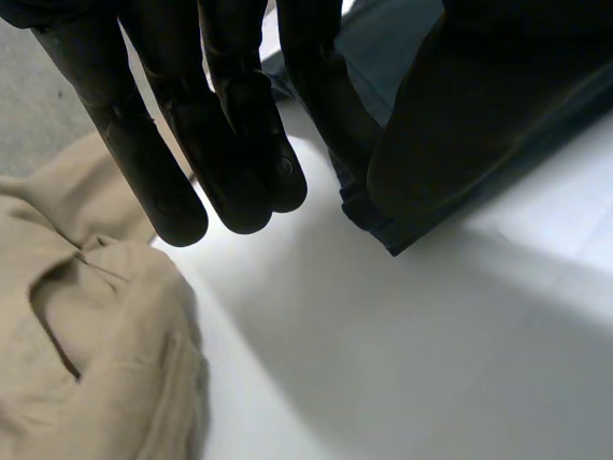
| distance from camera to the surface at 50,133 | 19.9 inches |
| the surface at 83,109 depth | 20.3 inches |
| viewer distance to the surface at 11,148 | 19.2 inches |
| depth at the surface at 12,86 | 18.6 inches |
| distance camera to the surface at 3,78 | 18.4 inches |
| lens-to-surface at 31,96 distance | 19.1 inches |
